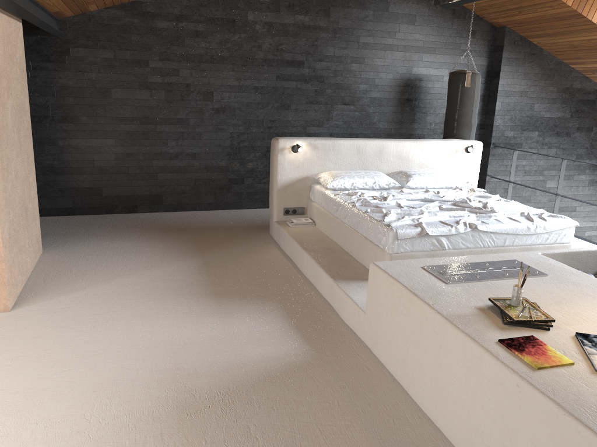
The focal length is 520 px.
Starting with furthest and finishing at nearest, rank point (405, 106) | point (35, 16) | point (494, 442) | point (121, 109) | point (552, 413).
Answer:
point (405, 106) > point (121, 109) > point (35, 16) > point (494, 442) > point (552, 413)

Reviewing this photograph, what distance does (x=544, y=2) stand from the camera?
6268 mm

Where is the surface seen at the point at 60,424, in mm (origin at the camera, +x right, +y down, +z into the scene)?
(-1171, 998, 2548)

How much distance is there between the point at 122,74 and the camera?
620 cm

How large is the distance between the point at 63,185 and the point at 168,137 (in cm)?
139

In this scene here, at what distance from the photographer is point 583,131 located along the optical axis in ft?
27.3

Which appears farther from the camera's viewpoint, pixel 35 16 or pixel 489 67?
pixel 489 67

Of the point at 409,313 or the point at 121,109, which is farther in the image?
the point at 121,109

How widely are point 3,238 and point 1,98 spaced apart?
1024 millimetres

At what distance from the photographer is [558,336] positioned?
7.89 ft

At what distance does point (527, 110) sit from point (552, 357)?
6638 mm

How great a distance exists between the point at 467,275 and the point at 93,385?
7.42 feet

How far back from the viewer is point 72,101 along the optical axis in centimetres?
610

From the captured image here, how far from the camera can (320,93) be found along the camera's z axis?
7.04 metres

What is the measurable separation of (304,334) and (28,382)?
5.55 ft

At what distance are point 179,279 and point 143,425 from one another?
201 cm

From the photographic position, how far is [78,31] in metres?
5.94

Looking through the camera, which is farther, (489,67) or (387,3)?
(489,67)

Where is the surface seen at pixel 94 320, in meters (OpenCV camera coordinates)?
(-1.44, 0.69, 3.66)

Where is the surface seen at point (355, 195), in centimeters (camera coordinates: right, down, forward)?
(56, -26, 508)

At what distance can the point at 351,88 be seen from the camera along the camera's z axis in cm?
716

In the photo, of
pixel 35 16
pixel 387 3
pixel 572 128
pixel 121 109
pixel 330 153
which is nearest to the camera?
pixel 35 16

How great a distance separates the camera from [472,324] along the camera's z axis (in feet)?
8.18
